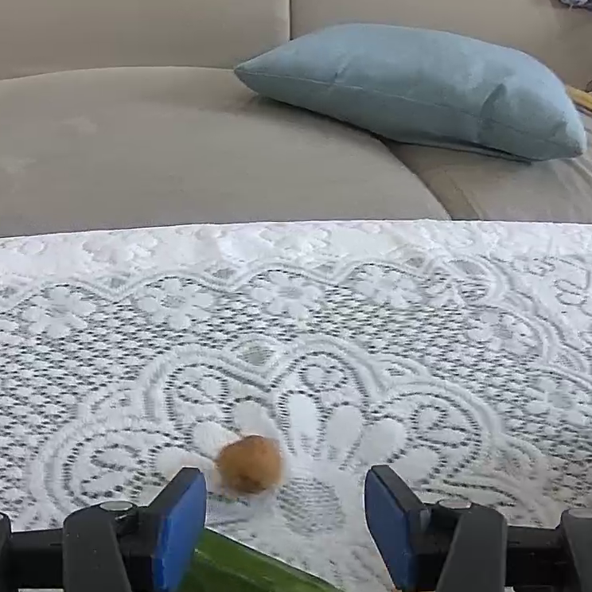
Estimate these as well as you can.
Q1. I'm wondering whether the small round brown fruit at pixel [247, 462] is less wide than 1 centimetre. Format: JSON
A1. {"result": false}

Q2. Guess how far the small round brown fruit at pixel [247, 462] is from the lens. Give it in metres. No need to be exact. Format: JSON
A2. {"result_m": 0.25}

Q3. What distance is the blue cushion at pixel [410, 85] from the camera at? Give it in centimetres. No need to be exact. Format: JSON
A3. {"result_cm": 67}

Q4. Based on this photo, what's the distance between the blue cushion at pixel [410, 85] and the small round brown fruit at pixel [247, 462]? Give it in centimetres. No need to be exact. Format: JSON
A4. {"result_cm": 58}

